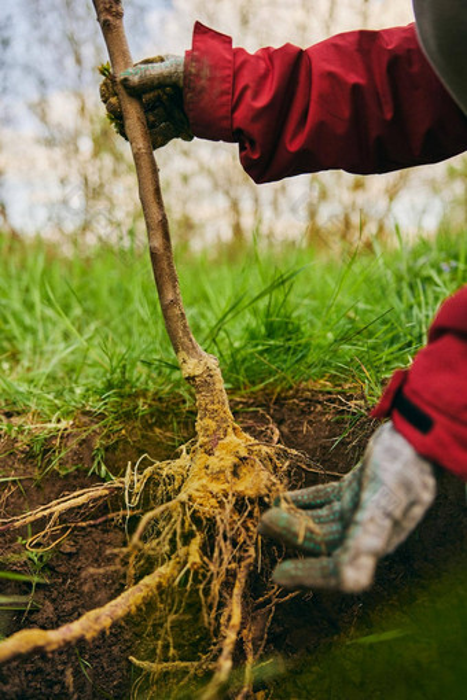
<question>Looking at this picture, how long is the jacket cuff at (x=209, y=84) (inches)? No need to be exact.</question>
<answer>~5 in.</answer>
<question>Depth of the work glove at (x=352, y=516) from the viewer (inches)? No need to be exact.</question>
<answer>~24 in.</answer>
